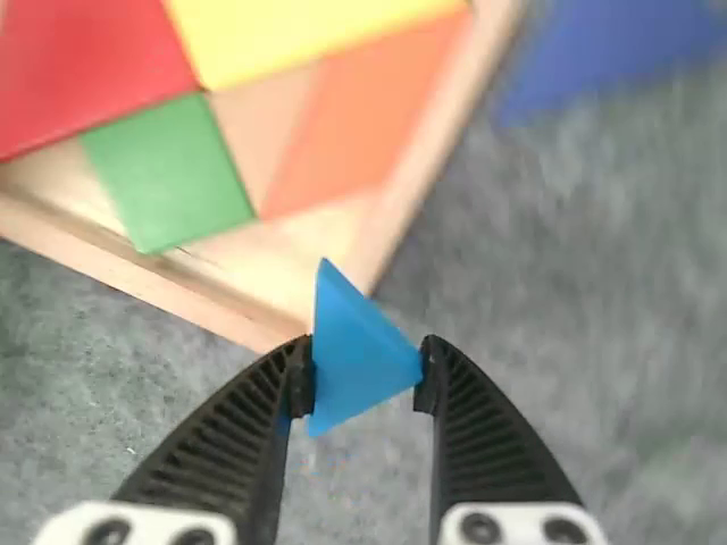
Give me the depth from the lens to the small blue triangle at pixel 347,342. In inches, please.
About 4.6 in

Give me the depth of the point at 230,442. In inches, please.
About 3.6 in

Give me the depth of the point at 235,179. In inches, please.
About 5.8 in

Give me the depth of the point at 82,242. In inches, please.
About 6.0 in

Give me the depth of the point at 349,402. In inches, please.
About 4.8 in

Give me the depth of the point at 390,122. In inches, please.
About 5.5 in

